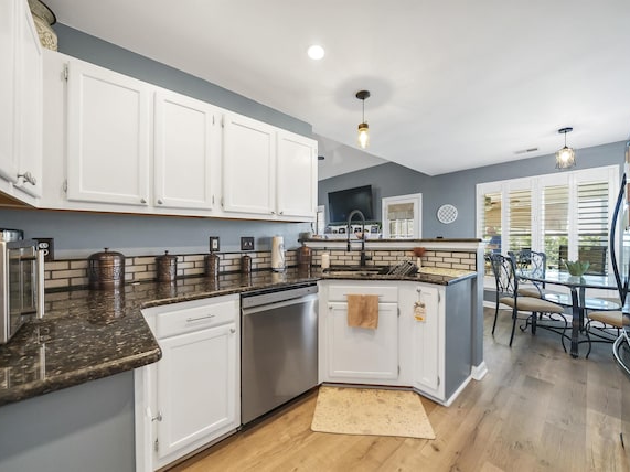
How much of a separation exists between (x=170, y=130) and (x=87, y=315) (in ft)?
4.01

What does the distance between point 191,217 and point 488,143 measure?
3826 millimetres

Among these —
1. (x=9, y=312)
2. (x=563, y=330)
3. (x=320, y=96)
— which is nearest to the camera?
(x=9, y=312)

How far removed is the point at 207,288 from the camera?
1.67m

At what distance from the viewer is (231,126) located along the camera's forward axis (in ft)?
6.83

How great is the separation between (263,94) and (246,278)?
1.65m

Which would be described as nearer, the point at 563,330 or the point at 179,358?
the point at 179,358

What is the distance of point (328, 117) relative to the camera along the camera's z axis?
2.90 meters

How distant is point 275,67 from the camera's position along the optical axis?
208 centimetres

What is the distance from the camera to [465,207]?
4.95 metres

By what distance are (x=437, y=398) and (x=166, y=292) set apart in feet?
6.59

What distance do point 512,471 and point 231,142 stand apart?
8.85ft

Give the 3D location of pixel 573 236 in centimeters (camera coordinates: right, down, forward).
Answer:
(386, 1, 384)

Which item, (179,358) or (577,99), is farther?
(577,99)

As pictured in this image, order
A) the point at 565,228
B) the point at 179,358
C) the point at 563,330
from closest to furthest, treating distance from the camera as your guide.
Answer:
1. the point at 179,358
2. the point at 563,330
3. the point at 565,228

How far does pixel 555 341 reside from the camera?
3128mm

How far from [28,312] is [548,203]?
5.73 m

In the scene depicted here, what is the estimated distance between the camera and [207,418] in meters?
1.54

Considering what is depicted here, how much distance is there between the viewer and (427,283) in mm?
1949

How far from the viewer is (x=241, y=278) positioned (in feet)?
6.94

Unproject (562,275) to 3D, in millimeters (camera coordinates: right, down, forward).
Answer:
(3158, 501, 3291)

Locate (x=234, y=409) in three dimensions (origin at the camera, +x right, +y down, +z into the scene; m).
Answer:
(-0.48, 1.06, 1.65)

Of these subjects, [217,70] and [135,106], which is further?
[217,70]
